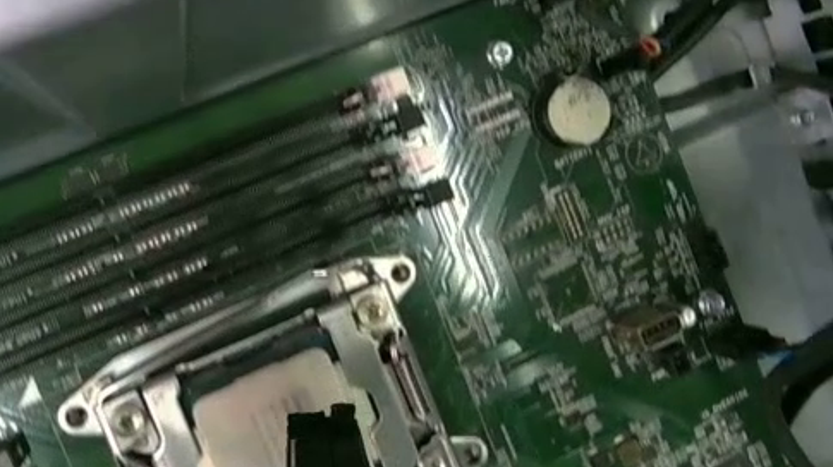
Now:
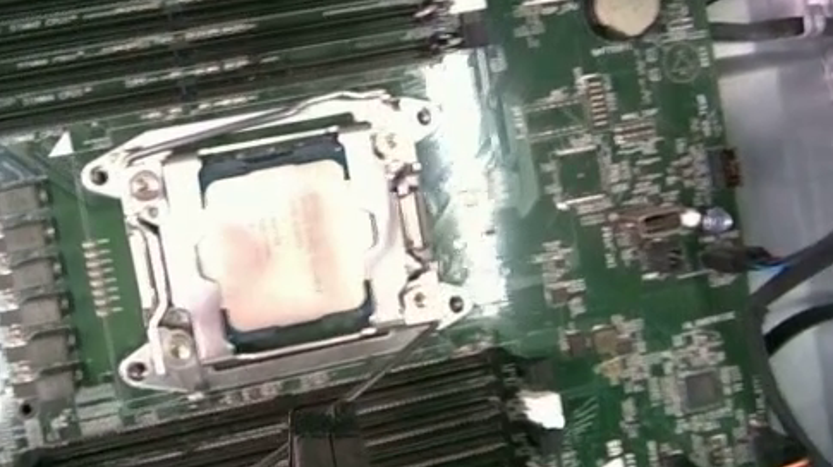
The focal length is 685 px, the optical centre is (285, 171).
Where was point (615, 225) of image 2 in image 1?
[614, 334]
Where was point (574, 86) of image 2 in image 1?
[544, 203]
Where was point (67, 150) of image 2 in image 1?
[37, 396]
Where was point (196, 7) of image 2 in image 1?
[142, 220]
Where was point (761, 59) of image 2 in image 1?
[717, 119]
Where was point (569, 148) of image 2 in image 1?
[552, 267]
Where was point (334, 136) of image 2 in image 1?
[313, 319]
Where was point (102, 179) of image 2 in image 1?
[80, 419]
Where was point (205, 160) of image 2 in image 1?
[184, 377]
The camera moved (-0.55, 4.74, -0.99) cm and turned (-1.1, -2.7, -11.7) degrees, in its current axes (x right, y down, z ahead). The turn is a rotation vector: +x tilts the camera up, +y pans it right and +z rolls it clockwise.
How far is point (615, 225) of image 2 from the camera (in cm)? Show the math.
In image 1: (614, 334)
Lens distortion: small
Corrected for the turn = (614, 334) rotated by (1.1, 2.7, 11.7) degrees = (613, 391)
Disparity in y = 391 - 225 = 166 px
Pixels from centre = 391 - 171 = 220 px
Depth = (focal length × move down - pixels from centre × move ahead) / disparity = (685 × 4.74 - 220 × (-0.99)) / 166 = (3246.9 - (-217.8)) / 166 = 3464.7 / 166 = 20.9 cm
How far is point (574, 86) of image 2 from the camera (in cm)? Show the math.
In image 1: (544, 203)
Lens distortion: small
Corrected for the turn = (544, 203) rotated by (1.1, 2.7, 11.7) degrees = (570, 246)
Disparity in y = 246 - 86 = 160 px
Pixels from centre = 246 - 171 = 75 px
Depth = (focal length × move down - pixels from centre × move ahead) / disparity = (685 × 4.74 - 75 × (-0.99)) / 160 = (3246.9 - (-74.25)) / 160 = 3321.15 / 160 = 20.8 cm
